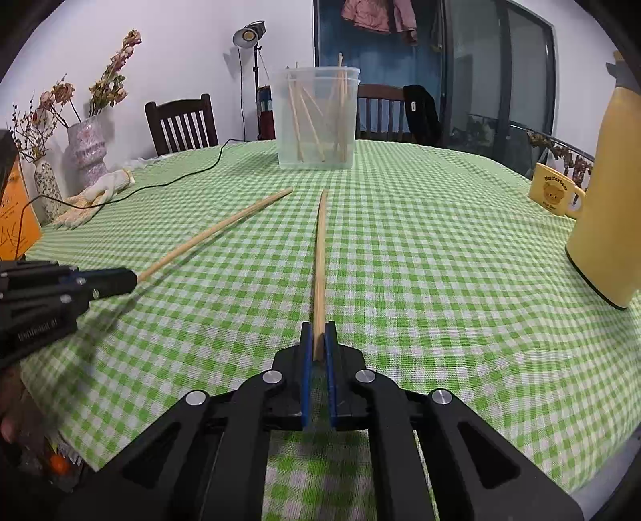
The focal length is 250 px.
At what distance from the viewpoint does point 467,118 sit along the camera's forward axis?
5.234 ft

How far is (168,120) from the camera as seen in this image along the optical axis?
75.4 cm

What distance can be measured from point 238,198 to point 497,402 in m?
0.33

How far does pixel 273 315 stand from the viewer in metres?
0.15

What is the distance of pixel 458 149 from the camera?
1.80m

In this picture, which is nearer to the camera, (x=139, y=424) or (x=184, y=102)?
(x=139, y=424)

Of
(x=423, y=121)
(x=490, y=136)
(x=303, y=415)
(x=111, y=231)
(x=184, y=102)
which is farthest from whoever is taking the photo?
(x=490, y=136)

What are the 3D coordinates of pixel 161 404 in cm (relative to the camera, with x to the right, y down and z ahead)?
(-8.3, 7.3, 9.5)

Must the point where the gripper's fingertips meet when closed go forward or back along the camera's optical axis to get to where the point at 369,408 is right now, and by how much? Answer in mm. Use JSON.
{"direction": "back", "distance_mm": 64}

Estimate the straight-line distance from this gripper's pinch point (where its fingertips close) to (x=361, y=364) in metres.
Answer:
0.04

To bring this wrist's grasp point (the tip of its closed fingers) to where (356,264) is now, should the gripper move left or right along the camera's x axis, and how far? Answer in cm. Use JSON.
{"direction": "right", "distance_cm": 2.8}

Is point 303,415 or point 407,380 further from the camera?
point 407,380

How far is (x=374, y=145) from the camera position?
0.58m

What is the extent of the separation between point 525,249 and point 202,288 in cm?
31.5

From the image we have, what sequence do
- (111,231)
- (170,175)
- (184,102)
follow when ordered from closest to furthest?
(111,231)
(170,175)
(184,102)

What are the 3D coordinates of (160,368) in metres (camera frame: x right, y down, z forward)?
(-0.091, 0.060, 0.113)

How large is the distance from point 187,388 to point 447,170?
51.3 cm

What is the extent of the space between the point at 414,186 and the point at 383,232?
6.06 inches

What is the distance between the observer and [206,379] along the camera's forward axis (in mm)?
112

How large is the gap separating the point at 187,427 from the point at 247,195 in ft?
0.97

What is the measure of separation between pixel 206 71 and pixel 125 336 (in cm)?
167.3

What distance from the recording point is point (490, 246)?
0.671 ft

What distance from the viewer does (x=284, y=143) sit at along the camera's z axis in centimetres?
37.7

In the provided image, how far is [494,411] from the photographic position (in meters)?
0.09

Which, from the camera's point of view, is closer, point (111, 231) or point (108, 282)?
point (108, 282)

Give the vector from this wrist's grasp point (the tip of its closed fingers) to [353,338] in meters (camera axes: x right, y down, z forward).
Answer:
(0.018, 0.004, 0.004)

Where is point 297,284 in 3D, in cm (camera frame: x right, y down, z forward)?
(-1.4, 1.3, 17.0)
